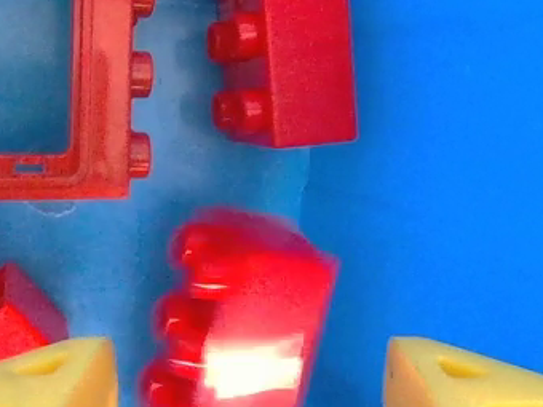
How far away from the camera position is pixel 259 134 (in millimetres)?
135

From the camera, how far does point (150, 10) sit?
4.60 inches

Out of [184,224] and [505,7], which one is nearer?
[505,7]

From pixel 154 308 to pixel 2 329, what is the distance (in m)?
0.046

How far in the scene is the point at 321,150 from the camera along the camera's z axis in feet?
0.508

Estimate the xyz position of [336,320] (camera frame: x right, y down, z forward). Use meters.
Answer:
(0.015, 0.027, 0.153)

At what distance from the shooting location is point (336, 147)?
149 mm

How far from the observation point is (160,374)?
0.407ft

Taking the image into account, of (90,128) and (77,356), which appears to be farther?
(90,128)

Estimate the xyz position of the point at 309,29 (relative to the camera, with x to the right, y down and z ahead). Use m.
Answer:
(0.008, -0.036, 0.127)

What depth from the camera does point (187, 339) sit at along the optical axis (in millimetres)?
114

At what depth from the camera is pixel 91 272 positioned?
147 millimetres

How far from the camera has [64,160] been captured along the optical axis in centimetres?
11.3

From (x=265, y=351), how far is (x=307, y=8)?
0.068 metres

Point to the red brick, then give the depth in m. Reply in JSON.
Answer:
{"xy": [225, 367], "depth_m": 0.113}

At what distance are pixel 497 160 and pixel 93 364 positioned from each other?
0.069 metres

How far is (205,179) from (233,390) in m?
0.056

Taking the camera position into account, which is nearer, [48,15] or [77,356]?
[77,356]
